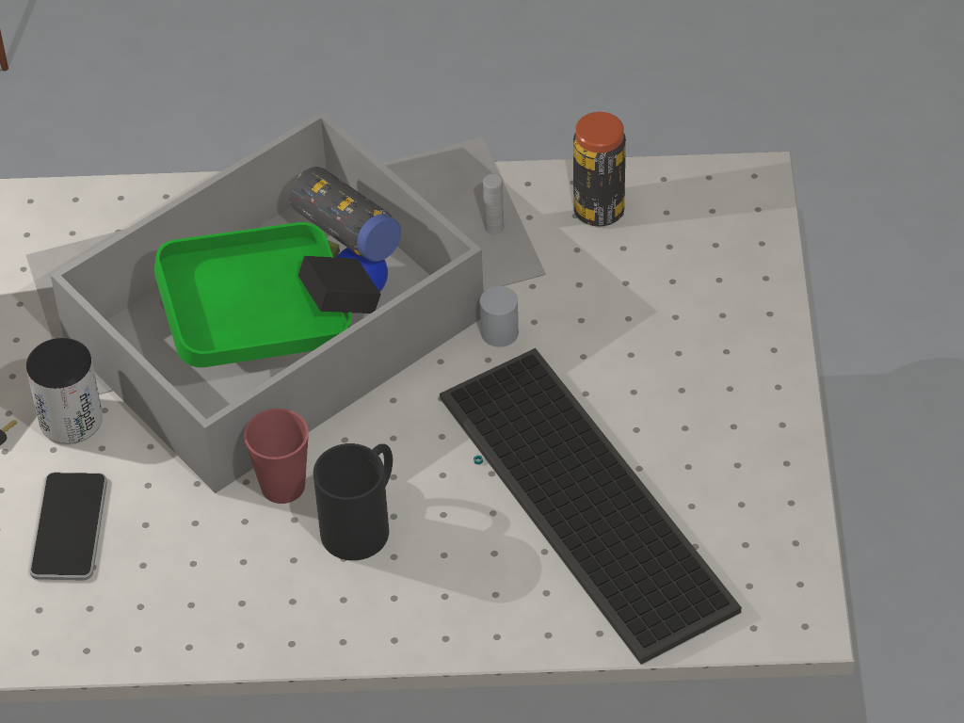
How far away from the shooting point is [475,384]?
340.0 centimetres

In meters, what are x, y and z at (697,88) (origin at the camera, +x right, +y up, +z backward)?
(0.353, 0.449, -4.804)

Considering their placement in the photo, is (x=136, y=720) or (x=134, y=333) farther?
(x=136, y=720)

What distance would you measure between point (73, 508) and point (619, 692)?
103.6 cm

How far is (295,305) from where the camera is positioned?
3396mm

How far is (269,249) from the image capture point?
3435mm

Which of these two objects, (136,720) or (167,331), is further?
(136,720)

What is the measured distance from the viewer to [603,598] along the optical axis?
10.523 feet

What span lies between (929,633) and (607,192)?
956 millimetres

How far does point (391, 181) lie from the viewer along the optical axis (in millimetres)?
3472

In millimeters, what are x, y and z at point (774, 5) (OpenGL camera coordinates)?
(491, 599, -4923)

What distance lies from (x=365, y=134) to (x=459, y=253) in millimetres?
1362

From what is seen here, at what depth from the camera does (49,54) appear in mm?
4894

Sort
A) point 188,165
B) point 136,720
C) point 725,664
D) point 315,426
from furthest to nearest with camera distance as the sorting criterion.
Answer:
point 188,165 > point 136,720 > point 315,426 > point 725,664

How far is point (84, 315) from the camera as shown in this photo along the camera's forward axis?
3.366 m

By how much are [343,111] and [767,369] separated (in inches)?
60.41

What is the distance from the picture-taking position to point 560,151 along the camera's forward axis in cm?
472.1
